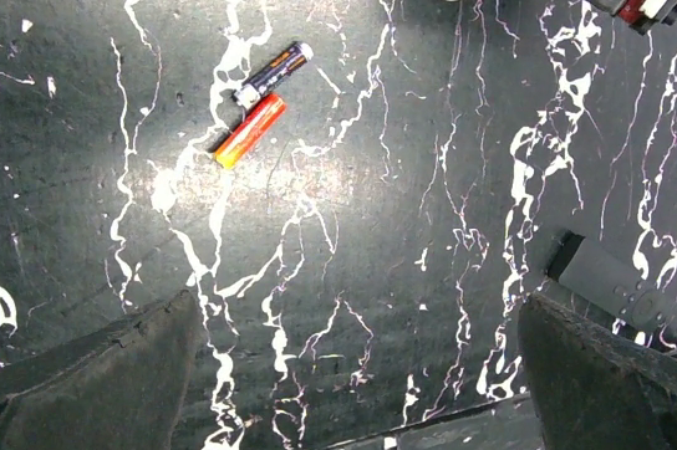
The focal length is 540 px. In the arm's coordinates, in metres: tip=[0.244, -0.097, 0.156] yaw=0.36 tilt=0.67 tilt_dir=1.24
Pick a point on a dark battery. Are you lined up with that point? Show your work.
Dark battery: at (259, 85)
Going straight down, the gripper lands at: (230, 178)
Offset right in the image ≈ 0.016 m
Offset up in the image ≈ 0.045 m
Image right, in the arm's axes = (cos(yaw), sin(yaw)) = (cos(0.36), sin(0.36)) = (0.936, 0.352)
Image up, in the arm's axes = (-sin(yaw), cos(yaw)) = (-0.352, 0.936)
Move = offset right × image right + offset up × image up = 0.016 × (0.936, 0.352) + 0.045 × (-0.352, 0.936) = (-0.001, 0.048) m
Target = tip + move = (0.244, -0.097) + (-0.001, 0.048) = (0.243, -0.049) m
Length of the move = √((-0.001)² + 0.048²) = 0.048 m
Lined up (within 0.02 m)? 0.048 ≥ 0.02, so no
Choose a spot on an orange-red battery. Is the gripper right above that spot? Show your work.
Orange-red battery: at (259, 121)
Going straight down, the gripper lands at: (230, 178)
Offset right in the image ≈ 0.014 m
Offset up in the image ≈ 0.029 m
Image right, in the arm's axes = (cos(yaw), sin(yaw)) = (cos(0.36), sin(0.36)) = (0.936, 0.352)
Image up, in the arm's axes = (-sin(yaw), cos(yaw)) = (-0.352, 0.936)
Move = offset right × image right + offset up × image up = 0.014 × (0.936, 0.352) + 0.029 × (-0.352, 0.936) = (0.003, 0.032) m
Target = tip + move = (0.244, -0.097) + (0.003, 0.032) = (0.247, -0.065) m
Length of the move = √(0.003² + 0.032²) = 0.032 m
Lined up (within 0.02 m)? 0.032 ≥ 0.02, so no
